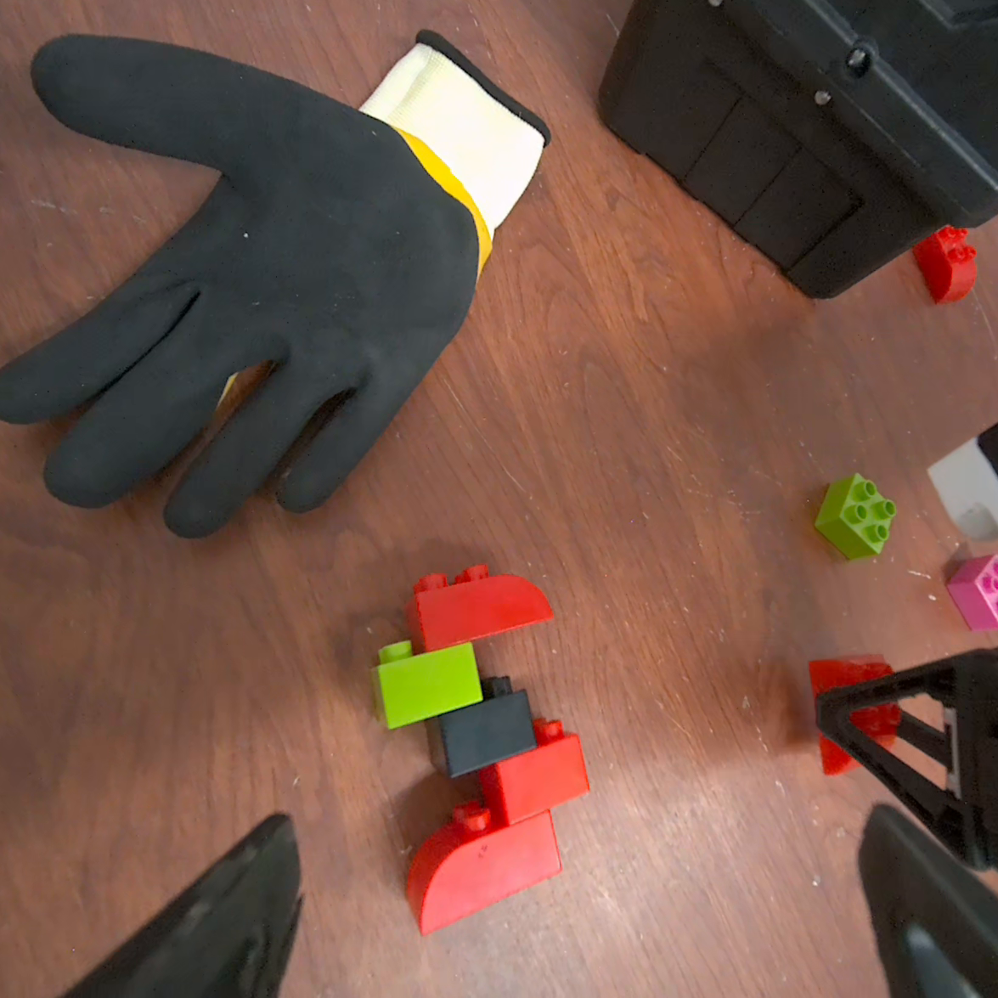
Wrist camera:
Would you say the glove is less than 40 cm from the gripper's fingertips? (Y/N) Y.
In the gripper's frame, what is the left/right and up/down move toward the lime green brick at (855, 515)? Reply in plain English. The sideways and vertical offset from the gripper's axis to the lime green brick at (855, 515) is 14.5 cm to the right and 5.5 cm down.
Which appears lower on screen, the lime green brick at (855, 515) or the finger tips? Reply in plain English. In the photo, the finger tips appear lower than the lime green brick at (855, 515).
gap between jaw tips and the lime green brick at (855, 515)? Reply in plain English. Distance from the claw tips to the lime green brick at (855, 515) is estimated at 25.9 cm.
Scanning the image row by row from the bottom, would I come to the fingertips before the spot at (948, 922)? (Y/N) N.
